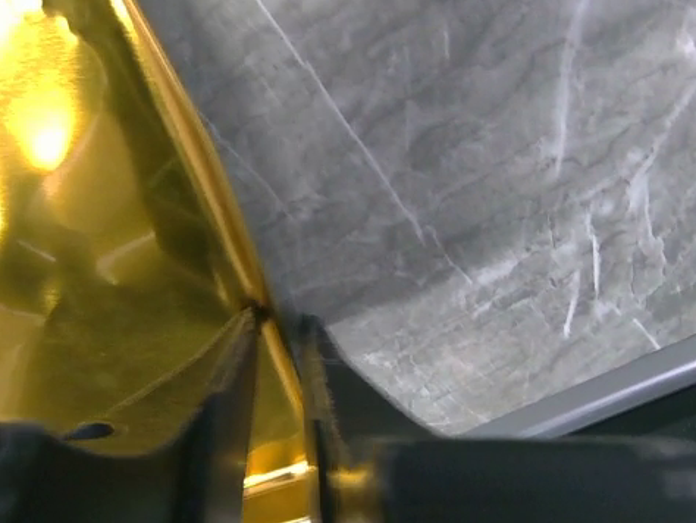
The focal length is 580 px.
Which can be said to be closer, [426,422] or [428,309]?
[428,309]

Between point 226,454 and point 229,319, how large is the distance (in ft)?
0.191

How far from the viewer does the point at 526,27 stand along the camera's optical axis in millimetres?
117

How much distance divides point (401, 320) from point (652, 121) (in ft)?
0.250

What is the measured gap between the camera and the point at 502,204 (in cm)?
14.1

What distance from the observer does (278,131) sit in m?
0.121

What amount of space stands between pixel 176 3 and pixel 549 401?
15.9 cm

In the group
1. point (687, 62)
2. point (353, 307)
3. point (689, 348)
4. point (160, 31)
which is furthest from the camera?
point (689, 348)

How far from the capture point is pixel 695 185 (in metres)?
0.147

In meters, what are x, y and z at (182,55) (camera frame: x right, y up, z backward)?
(-0.032, 0.040, -0.109)

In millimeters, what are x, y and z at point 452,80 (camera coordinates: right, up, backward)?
(22, 38, -121)

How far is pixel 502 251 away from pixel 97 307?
3.99 inches

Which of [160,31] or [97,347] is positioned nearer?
[160,31]

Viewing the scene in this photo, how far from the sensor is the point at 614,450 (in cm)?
3.4

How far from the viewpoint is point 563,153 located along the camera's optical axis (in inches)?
5.33

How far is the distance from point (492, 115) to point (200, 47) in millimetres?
63

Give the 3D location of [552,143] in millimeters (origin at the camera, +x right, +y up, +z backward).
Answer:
(46, 27, -133)

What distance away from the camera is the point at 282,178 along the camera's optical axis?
12.8cm

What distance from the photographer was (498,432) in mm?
194

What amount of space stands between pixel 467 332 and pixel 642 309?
0.166 feet

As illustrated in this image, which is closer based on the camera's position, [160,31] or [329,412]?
[329,412]

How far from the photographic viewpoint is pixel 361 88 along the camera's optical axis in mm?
119

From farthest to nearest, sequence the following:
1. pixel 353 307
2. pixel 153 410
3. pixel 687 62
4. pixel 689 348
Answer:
pixel 689 348 > pixel 353 307 > pixel 687 62 > pixel 153 410
